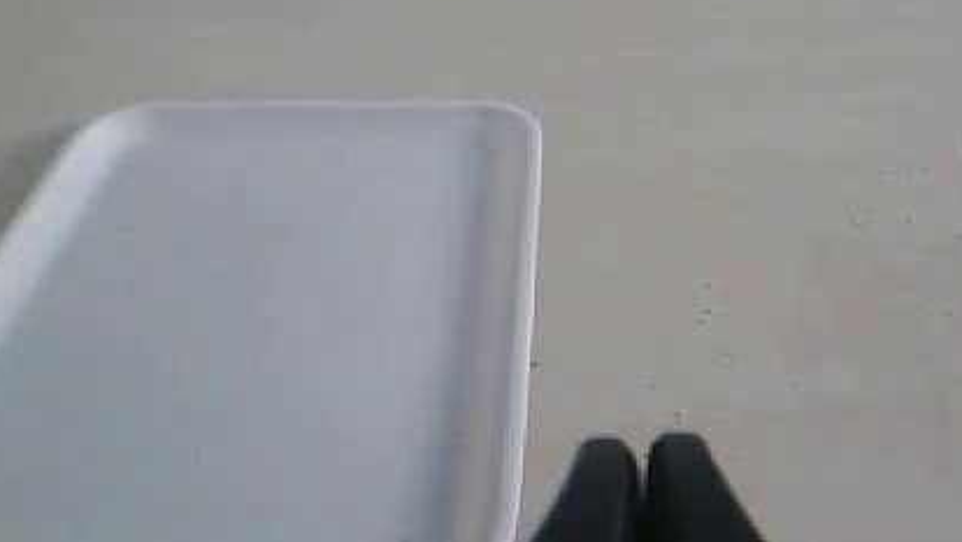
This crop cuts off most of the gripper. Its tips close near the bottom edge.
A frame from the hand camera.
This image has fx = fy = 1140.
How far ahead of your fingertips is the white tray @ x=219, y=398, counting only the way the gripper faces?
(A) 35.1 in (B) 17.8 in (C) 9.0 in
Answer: (C)
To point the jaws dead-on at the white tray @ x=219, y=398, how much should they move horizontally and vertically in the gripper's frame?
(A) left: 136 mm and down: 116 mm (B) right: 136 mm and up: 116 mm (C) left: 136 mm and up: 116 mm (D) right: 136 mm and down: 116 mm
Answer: (A)
